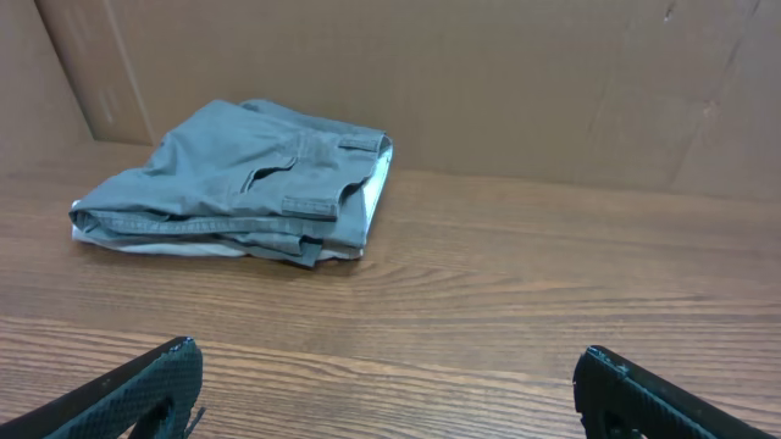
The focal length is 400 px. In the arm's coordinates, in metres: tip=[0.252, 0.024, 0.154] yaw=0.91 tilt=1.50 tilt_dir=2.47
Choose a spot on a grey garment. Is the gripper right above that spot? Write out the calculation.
Grey garment: pixel (248, 181)
Where the gripper would land: below the picture
Gap right in the picture ~ -0.130 m
Gap up in the picture ~ 0.280 m
Picture right, in the arm's axes = (cos(yaw), sin(yaw)) = (cos(0.91), sin(0.91)) = (0.614, 0.790)
Picture up, in the arm's axes = (-sin(yaw), cos(yaw)) = (-0.790, 0.614)
Move = gap right * picture right + gap up * picture up = -0.130 * (0.614, 0.790) + 0.280 * (-0.790, 0.614) = (-0.301, 0.069) m
Target = tip + move = (0.252, 0.024) + (-0.301, 0.069) = (-0.049, 0.093) m
Length of the move = sqrt((-0.301)**2 + 0.069**2) = 0.309 m
Lined up (within 0.02 m)? 0.309 >= 0.02, so no
